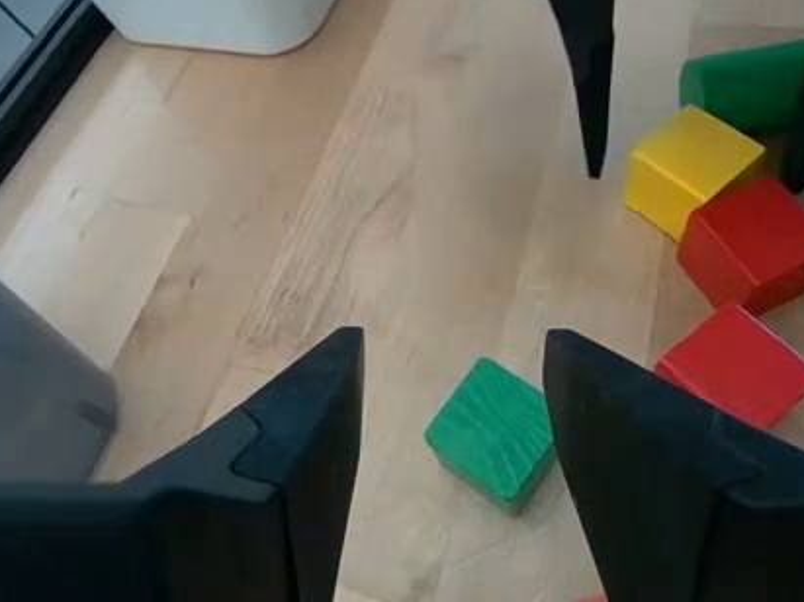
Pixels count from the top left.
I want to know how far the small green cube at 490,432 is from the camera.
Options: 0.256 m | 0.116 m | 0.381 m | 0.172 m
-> 0.172 m
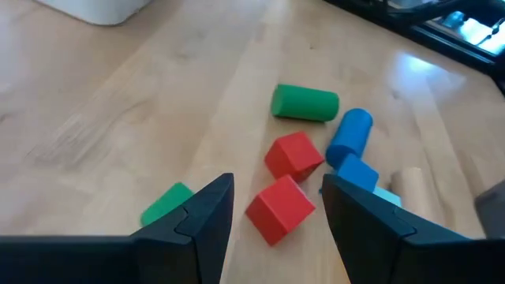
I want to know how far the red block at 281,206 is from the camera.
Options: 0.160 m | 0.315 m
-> 0.160 m
